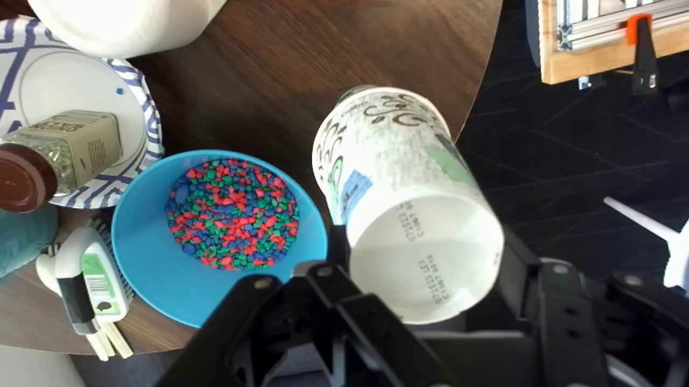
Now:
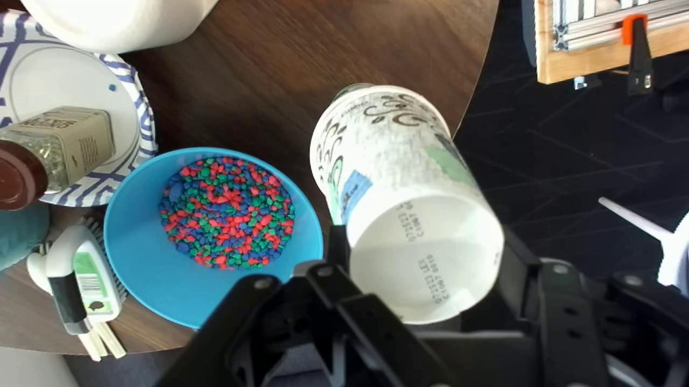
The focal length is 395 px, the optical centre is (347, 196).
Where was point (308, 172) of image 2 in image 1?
[311, 173]
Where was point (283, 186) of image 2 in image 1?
[288, 187]
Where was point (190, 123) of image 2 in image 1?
[196, 125]
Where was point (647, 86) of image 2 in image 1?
[652, 85]
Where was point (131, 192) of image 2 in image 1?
[138, 194]
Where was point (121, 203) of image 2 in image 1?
[128, 205]
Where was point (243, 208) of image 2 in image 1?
[248, 210]
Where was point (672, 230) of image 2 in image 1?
[678, 230]
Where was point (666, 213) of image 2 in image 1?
[672, 213]
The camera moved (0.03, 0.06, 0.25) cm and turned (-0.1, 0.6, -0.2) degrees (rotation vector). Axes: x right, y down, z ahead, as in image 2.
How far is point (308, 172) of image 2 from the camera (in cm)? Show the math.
Same point in image 1: (311, 173)
Lens distortion: small
Without the rotation = (311, 173) rotated by (0.1, -0.6, 0.2) degrees = (307, 172)
Parallax in x = 307 − 308 = -1 px, too small to triangulate
Depth by eye ≈ 37.2 cm
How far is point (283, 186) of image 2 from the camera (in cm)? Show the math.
Same point in image 1: (288, 187)
Lens distortion: small
Without the rotation = (288, 187) rotated by (0.1, -0.6, 0.2) degrees = (284, 186)
Parallax in x = 284 − 283 = 1 px, too small to triangulate
Depth by eye ≈ 35.7 cm
